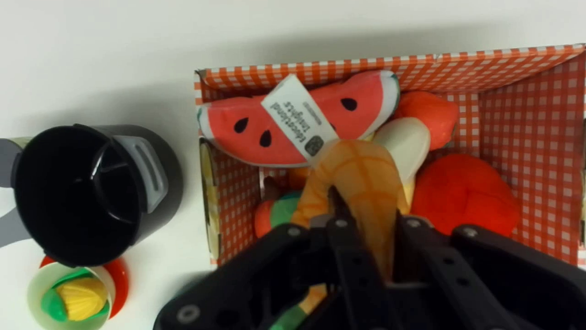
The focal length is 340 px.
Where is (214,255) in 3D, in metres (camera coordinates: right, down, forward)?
(-0.055, 0.062, 0.232)

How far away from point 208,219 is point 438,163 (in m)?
0.192

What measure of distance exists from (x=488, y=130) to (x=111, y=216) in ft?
1.204

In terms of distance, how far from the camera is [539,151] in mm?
250

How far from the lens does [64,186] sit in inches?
11.92

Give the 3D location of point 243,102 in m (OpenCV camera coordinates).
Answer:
(-0.034, -0.042, 0.227)

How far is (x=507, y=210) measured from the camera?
0.866 ft

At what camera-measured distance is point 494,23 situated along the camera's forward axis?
0.298 m

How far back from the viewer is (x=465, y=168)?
27.2 centimetres

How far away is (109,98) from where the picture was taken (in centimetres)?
33.1

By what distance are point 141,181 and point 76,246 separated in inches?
3.66

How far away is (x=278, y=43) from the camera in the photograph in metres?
0.313

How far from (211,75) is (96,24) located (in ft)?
0.580

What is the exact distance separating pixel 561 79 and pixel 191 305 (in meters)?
0.269

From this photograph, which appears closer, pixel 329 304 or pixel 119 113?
pixel 329 304

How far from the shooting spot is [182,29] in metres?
0.316

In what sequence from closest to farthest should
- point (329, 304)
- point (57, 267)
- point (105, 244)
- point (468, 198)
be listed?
point (329, 304) → point (468, 198) → point (105, 244) → point (57, 267)

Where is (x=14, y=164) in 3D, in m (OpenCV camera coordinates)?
(-0.220, -0.001, 0.264)

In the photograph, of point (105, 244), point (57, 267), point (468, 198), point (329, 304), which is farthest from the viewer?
point (57, 267)

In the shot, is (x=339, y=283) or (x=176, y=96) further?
(x=176, y=96)

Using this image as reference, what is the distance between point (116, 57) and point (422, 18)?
0.947ft

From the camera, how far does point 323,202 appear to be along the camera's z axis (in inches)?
6.64

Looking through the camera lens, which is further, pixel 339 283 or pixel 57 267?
pixel 57 267
